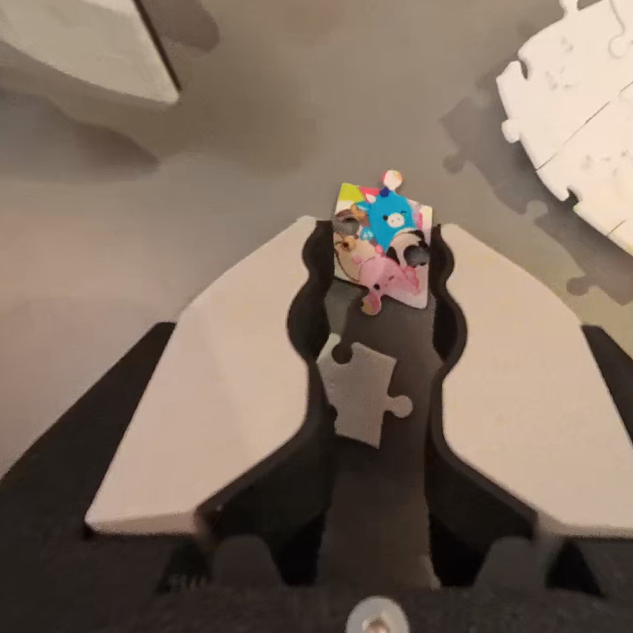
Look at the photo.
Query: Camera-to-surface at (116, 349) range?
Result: ~5.8 in
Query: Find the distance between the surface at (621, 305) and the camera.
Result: ~5.4 in
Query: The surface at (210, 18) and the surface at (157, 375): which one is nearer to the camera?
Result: The surface at (157, 375)
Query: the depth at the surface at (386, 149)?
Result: ~5.7 in
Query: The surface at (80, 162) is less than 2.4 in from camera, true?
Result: No
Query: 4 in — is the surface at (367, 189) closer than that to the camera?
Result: No
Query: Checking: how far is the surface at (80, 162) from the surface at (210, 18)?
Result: ~2.2 in
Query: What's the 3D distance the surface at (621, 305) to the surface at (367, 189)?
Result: ~3.1 in
